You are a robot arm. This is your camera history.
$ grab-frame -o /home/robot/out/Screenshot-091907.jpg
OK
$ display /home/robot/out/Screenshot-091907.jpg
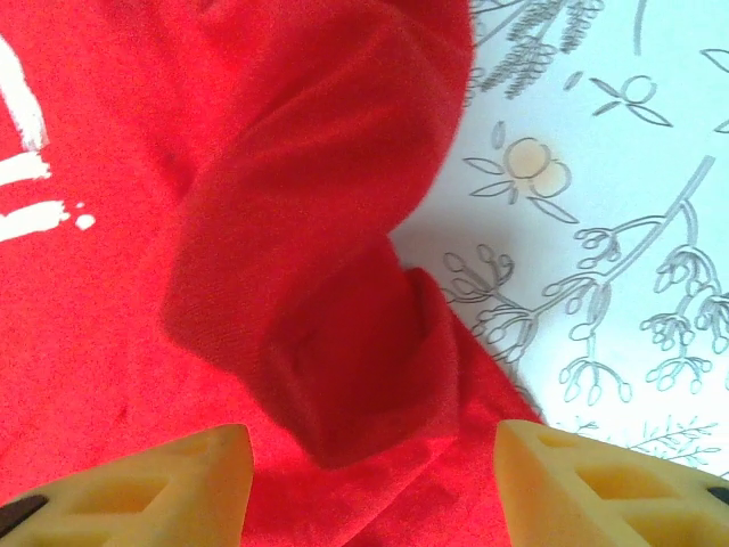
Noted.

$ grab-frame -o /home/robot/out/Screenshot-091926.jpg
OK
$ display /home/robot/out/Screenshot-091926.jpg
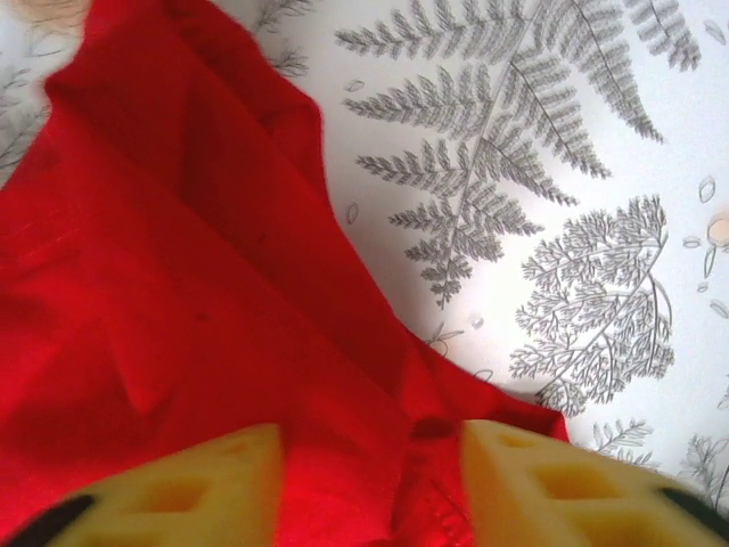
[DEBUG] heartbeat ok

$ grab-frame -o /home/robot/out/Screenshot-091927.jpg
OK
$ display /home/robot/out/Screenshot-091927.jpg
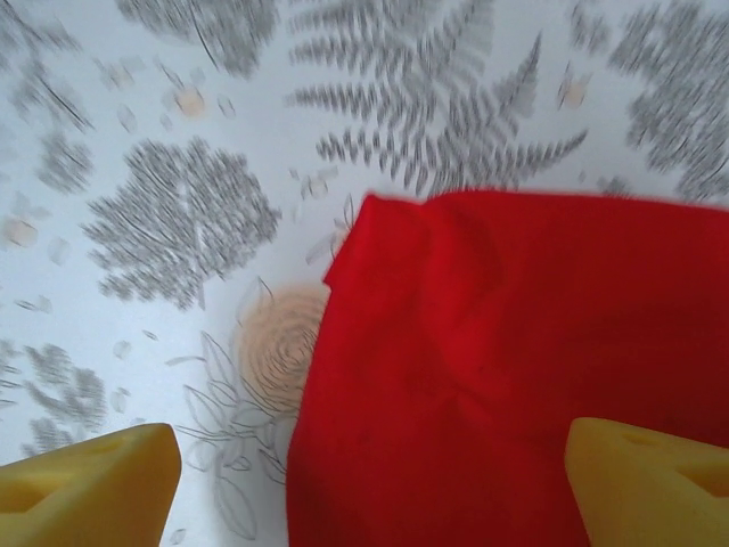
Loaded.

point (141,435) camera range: 8.3 cm
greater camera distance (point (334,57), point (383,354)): Point (334,57)
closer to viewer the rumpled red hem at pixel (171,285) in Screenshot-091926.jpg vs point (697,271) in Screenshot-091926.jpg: The rumpled red hem at pixel (171,285) in Screenshot-091926.jpg
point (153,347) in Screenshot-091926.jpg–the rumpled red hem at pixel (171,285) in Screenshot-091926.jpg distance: 1.6 cm
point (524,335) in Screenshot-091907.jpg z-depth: 11.9 cm
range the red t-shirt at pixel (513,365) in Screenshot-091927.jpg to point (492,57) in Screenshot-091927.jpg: 11.5 cm
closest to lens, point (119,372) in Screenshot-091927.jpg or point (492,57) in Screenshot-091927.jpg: Point (119,372) in Screenshot-091927.jpg
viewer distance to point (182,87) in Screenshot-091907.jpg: 12.9 cm
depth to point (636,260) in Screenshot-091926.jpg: 13.9 cm
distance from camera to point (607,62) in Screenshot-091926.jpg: 12.9 cm
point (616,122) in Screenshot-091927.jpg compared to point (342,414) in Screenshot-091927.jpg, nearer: Point (342,414) in Screenshot-091927.jpg
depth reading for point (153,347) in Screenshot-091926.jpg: 10.5 cm
